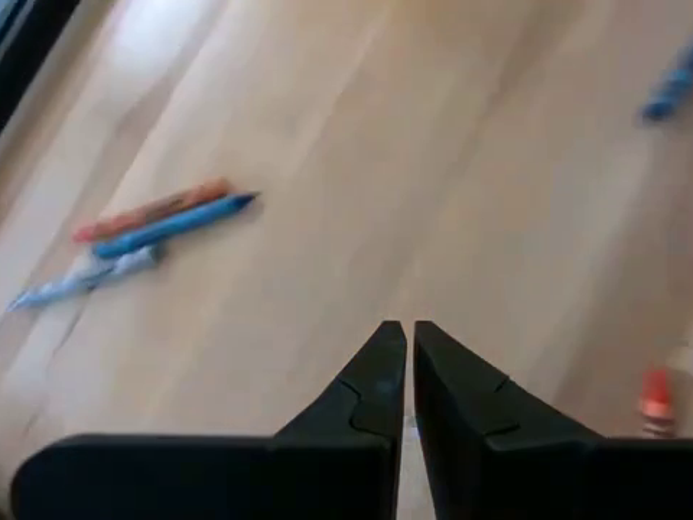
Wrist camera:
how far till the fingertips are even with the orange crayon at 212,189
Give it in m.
0.134 m
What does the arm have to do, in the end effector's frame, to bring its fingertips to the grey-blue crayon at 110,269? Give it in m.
left: 0.142 m, then down: 0.028 m, then forward: 0.125 m
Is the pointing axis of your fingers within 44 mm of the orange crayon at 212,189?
no
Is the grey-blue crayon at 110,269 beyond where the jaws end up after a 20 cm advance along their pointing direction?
no
